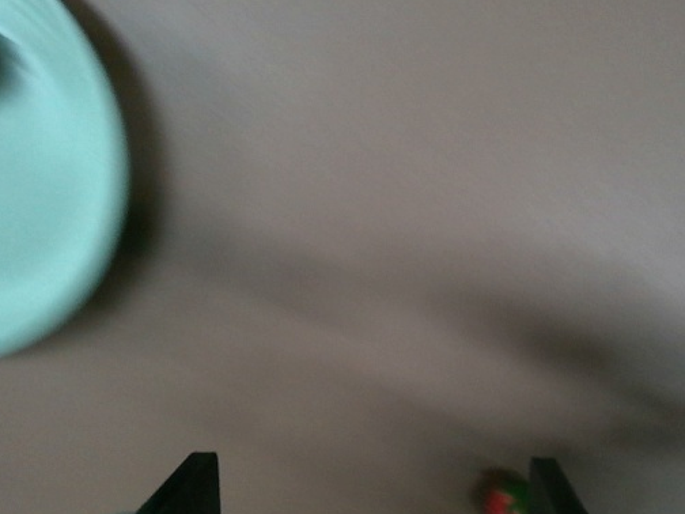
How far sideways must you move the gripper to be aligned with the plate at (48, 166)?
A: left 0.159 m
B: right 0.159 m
A
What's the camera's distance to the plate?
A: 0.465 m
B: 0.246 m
B
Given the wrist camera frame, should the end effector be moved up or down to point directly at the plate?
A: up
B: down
A
